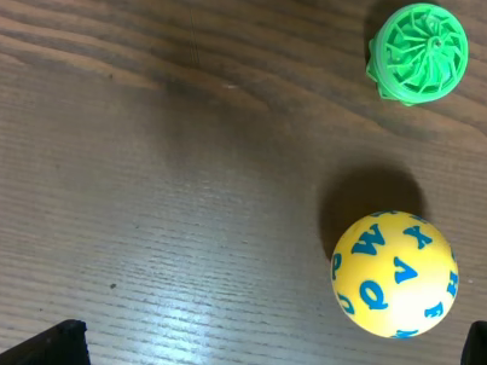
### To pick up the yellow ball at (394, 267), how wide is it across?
I'd say 61 millimetres.

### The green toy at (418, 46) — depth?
205 millimetres from the camera.

